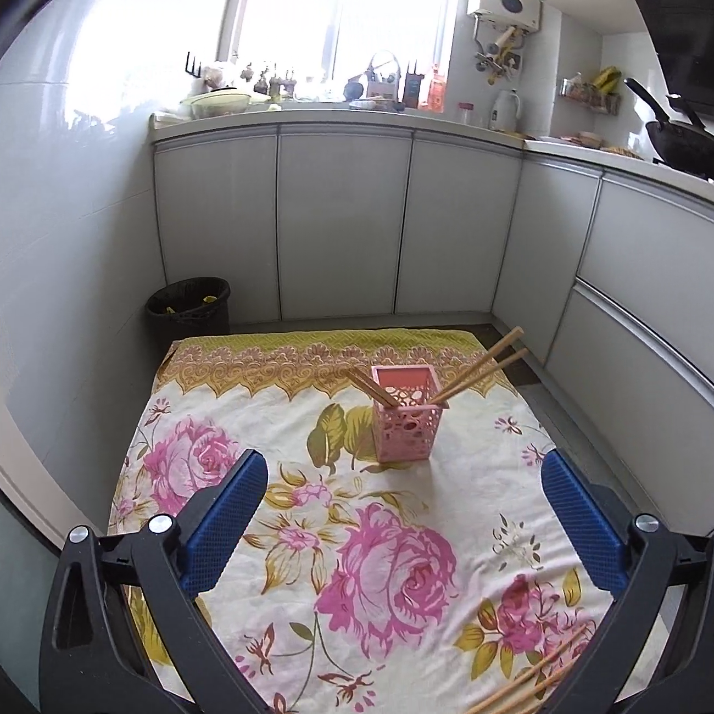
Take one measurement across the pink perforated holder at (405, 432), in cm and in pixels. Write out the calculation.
Real size ≈ 12.2 cm
Opposite edges: (409, 365), (411, 460)
Size in the image = √((411 − 409)² + (460 − 365)²) = 95 px
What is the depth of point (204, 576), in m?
0.06
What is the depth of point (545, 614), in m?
0.26
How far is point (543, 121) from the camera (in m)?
1.16
